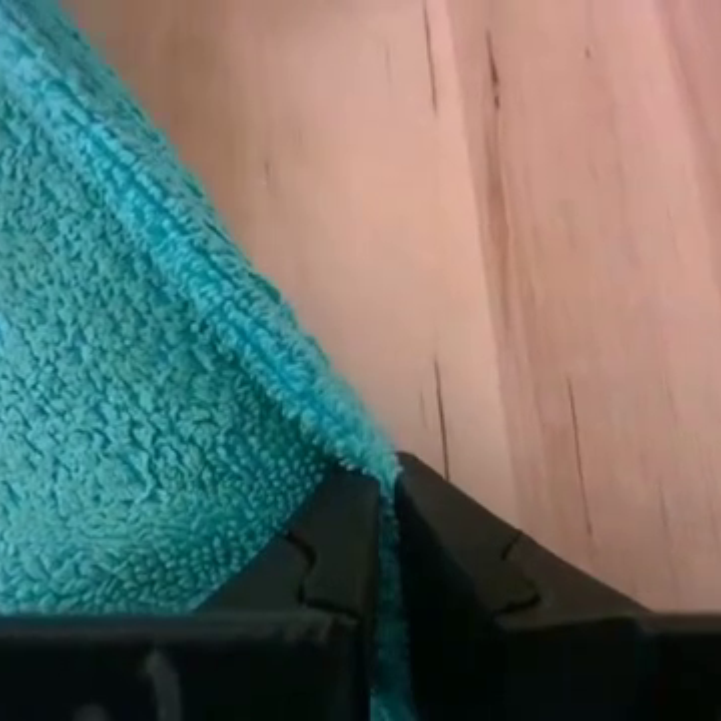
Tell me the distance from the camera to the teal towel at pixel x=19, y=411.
Roughly 106 millimeters from the viewpoint.

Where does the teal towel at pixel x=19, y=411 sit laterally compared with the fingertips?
Around 60 millimeters left.

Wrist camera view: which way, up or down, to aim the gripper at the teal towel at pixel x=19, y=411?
Needs to go up.

